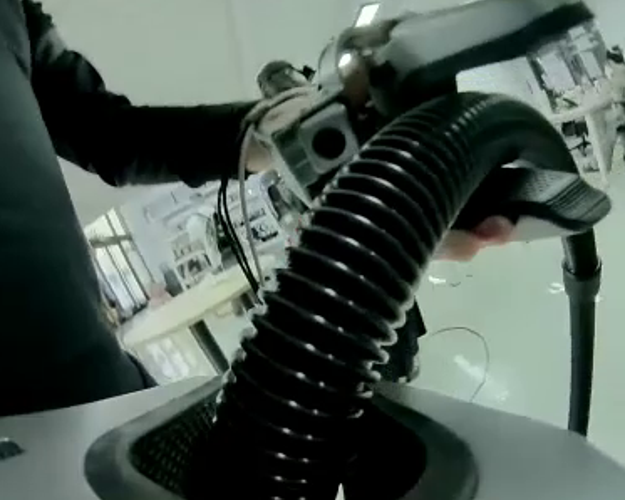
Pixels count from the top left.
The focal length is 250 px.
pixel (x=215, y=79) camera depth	277.0 centimeters
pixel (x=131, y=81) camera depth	194.0 centimeters
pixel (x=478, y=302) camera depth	140.4 centimeters
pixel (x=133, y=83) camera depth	197.8 centimeters
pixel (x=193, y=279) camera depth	424.0 centimeters
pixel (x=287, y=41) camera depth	264.4 centimeters
